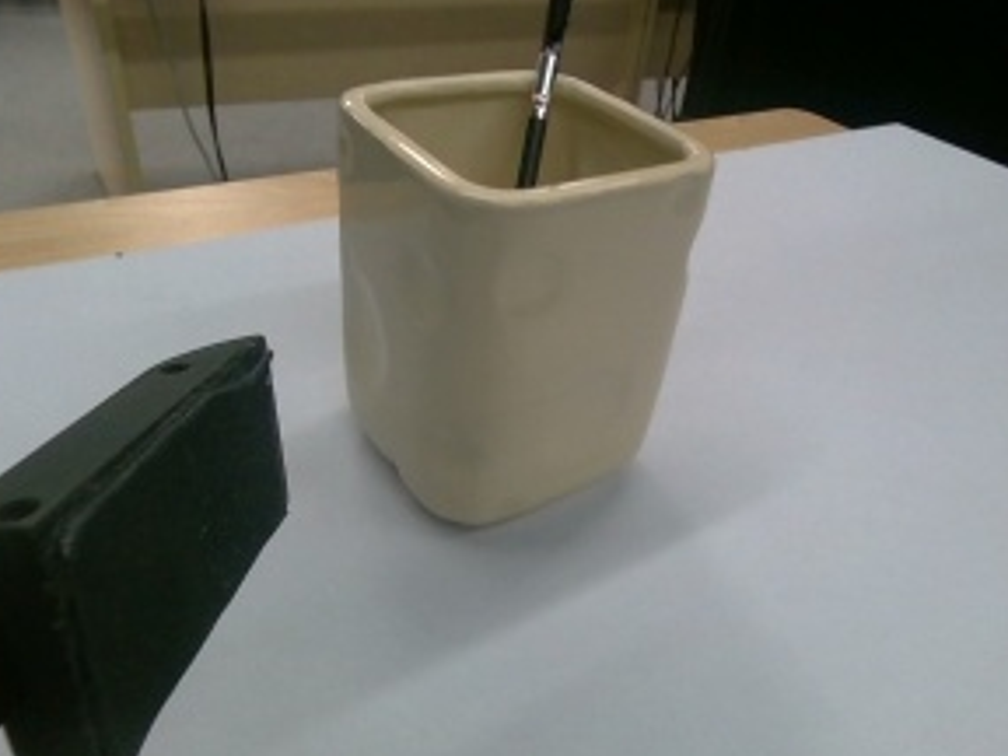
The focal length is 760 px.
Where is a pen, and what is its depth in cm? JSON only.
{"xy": [530, 159], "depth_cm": 22.0}
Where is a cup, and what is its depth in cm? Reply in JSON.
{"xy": [512, 288], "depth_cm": 17.1}
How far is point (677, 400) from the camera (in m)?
0.293
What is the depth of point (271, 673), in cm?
18.1
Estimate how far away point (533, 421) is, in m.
0.202
